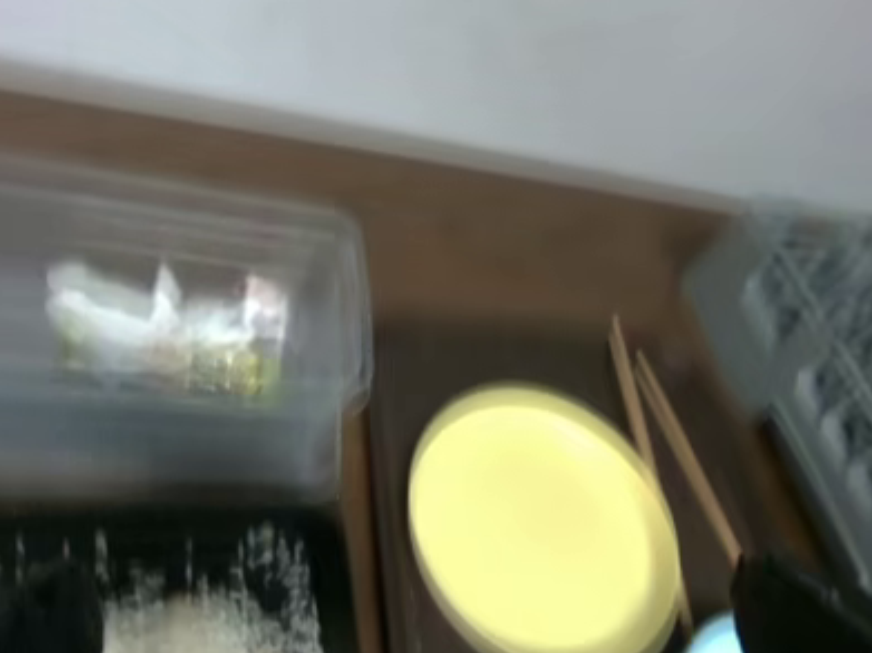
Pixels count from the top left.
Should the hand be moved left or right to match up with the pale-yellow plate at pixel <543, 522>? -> right
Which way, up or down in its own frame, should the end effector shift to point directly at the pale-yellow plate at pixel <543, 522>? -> Down.
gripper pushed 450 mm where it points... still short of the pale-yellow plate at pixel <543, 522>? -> No.
